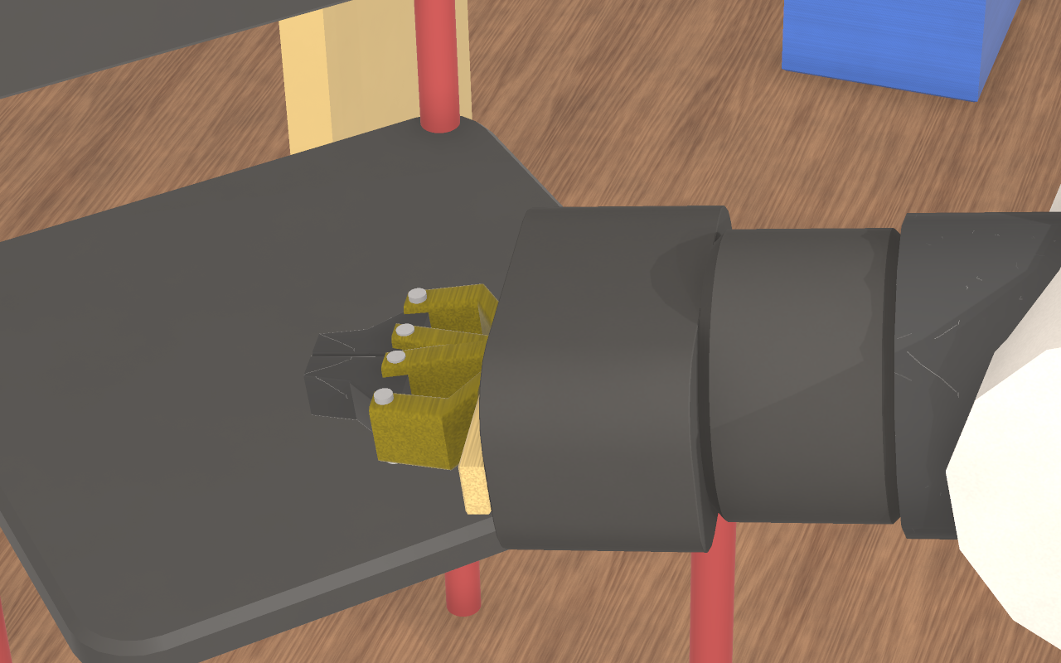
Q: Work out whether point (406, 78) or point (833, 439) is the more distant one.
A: Point (406, 78).
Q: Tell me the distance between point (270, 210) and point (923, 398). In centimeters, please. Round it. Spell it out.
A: One hundred thirty-two centimetres.
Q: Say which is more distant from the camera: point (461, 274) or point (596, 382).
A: Point (461, 274).
